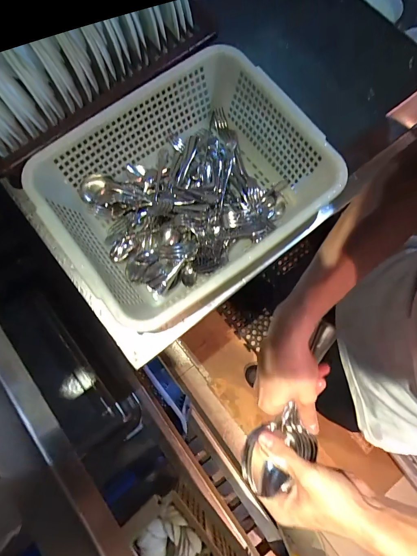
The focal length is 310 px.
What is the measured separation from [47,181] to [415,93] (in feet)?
2.526

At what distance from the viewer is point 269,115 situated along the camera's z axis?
55.2 centimetres

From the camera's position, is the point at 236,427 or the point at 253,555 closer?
the point at 253,555

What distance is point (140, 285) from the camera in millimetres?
558

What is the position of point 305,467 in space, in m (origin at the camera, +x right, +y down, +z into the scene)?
(0.099, 0.194, 0.313)

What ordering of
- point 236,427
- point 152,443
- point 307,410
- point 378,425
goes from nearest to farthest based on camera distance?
point 307,410 < point 378,425 < point 152,443 < point 236,427

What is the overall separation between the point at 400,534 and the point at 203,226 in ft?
1.496

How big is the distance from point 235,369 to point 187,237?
866 millimetres

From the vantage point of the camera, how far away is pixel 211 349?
130.7 cm

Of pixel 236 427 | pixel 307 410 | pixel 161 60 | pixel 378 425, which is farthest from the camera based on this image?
pixel 236 427

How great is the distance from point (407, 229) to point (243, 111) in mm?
409

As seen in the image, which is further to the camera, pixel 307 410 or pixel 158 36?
pixel 158 36

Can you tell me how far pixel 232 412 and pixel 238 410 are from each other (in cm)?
3.0

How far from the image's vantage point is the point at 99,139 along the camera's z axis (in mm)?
530

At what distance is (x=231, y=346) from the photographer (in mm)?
1313

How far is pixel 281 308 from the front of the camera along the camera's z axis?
1.079 ft

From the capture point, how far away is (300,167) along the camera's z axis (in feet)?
1.834

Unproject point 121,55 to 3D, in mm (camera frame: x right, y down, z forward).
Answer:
(-147, -374, 516)

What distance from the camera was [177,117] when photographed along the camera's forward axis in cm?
59.6

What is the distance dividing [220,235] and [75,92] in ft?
1.120

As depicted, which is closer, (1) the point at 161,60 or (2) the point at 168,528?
(2) the point at 168,528

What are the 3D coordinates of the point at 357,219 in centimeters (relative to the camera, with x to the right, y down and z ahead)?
(15.5, -6.1, 31.9)

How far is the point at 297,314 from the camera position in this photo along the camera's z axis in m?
0.324
